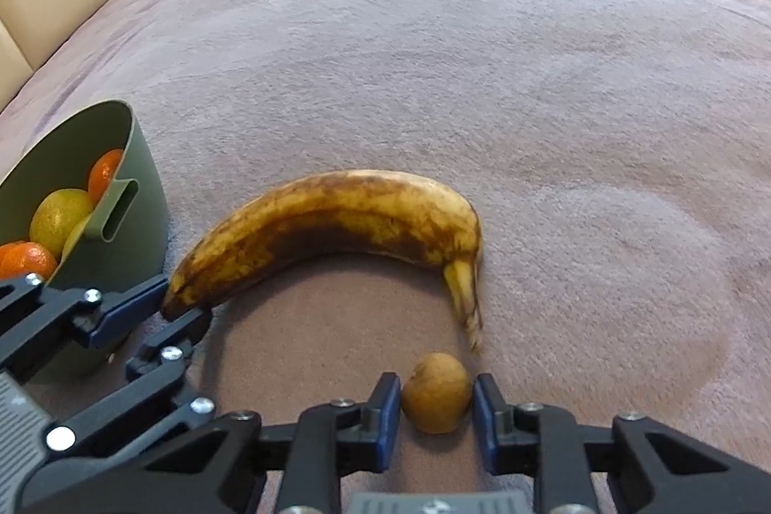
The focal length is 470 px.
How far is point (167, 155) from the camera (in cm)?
31.0
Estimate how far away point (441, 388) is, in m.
0.136
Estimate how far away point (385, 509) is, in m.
0.059
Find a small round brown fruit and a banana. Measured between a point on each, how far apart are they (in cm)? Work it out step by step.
Small round brown fruit: pixel (436, 395), depth ≈ 13.5 cm
Banana: pixel (398, 214), depth ≈ 18.9 cm
Gap in the image plane ≈ 6.3 cm
Depth gap = 18.9 - 13.5 = 5.4 cm
Distance = sqrt(gap in the image plane^2 + depth gap^2) = sqrt(6.3^2 + 5.4^2) = 8.3 cm
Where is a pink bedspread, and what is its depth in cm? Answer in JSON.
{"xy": [676, 86], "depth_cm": 23.4}
